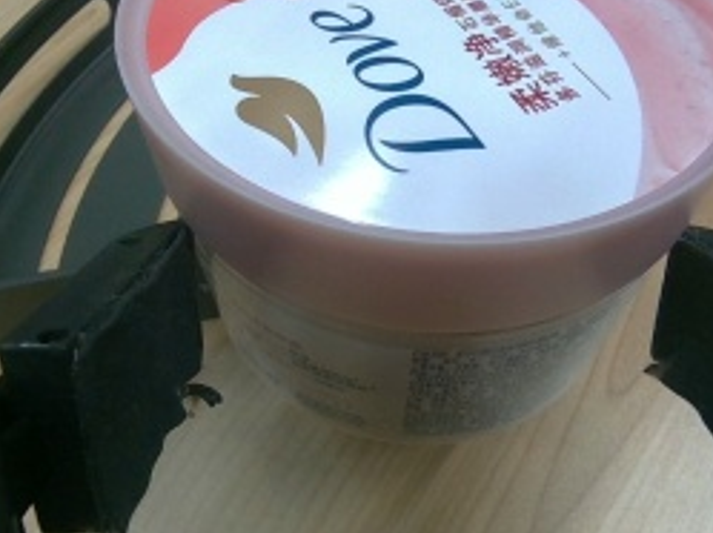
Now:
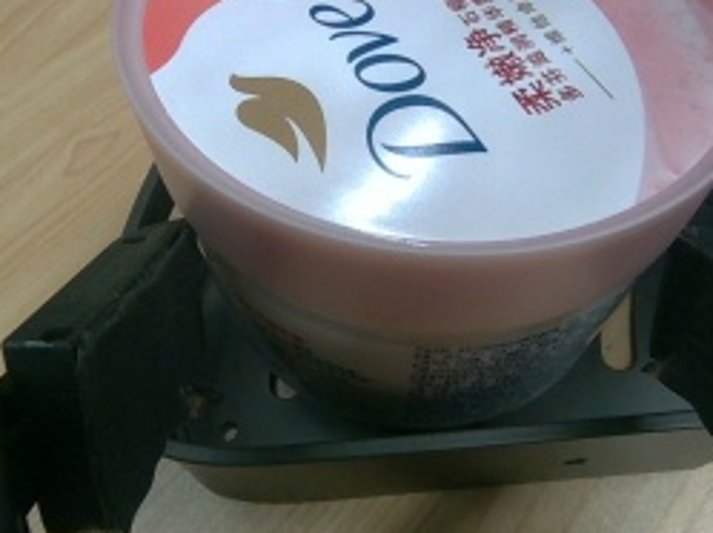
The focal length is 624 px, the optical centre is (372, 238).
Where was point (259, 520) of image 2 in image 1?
hidden
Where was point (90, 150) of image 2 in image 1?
out of view
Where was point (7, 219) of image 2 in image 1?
out of view
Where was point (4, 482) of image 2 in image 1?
on the gripper
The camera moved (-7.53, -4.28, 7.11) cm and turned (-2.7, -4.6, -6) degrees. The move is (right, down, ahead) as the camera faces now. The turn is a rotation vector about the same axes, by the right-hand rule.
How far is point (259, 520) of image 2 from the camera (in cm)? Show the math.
Match in image 1: hidden, so can't triangulate
Depth ≈ 13.9 cm
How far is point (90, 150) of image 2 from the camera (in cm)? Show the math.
Match in image 1: out of view, so can't triangulate
Depth ≈ 20.0 cm
